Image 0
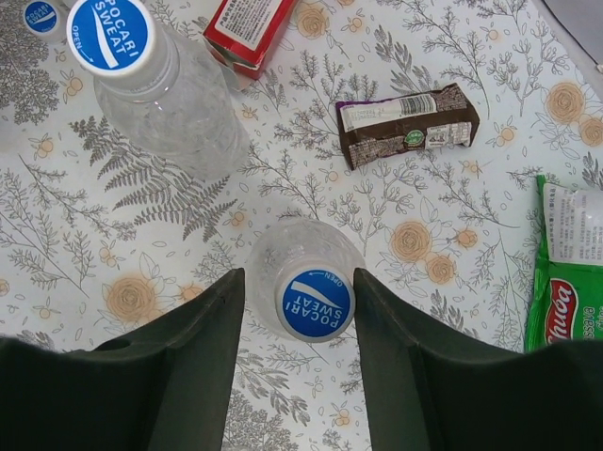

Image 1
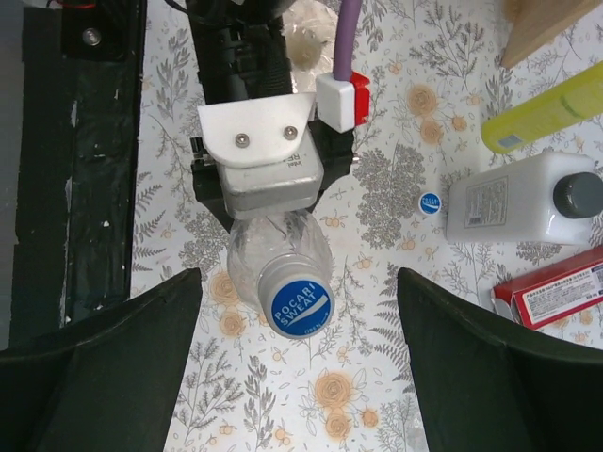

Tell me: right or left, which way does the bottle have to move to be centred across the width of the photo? left
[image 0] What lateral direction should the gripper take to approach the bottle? left
